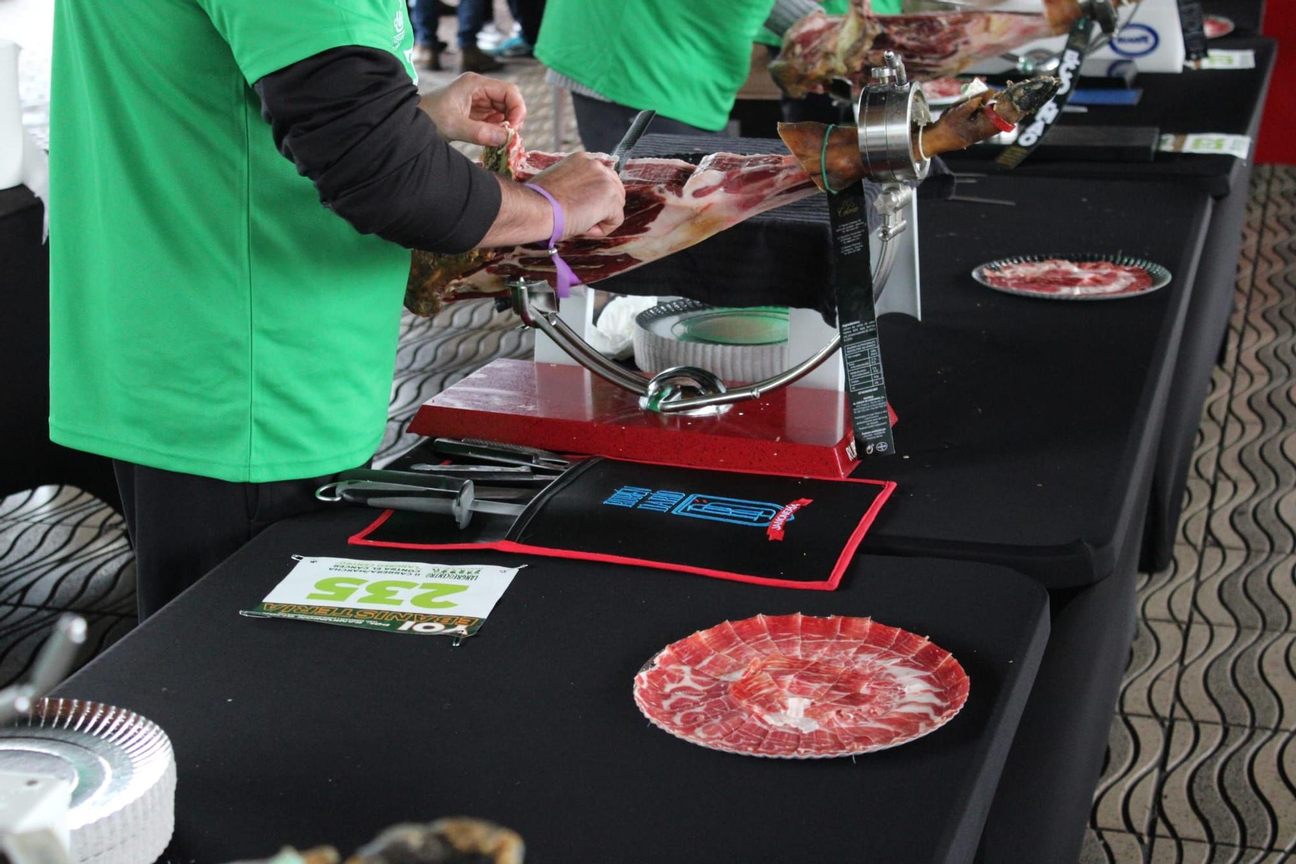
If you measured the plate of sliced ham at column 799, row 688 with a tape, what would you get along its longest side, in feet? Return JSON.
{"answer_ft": 0.9}
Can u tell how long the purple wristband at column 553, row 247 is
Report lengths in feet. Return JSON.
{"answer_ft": 0.4}
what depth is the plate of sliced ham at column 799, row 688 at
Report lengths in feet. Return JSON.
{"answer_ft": 5.6}
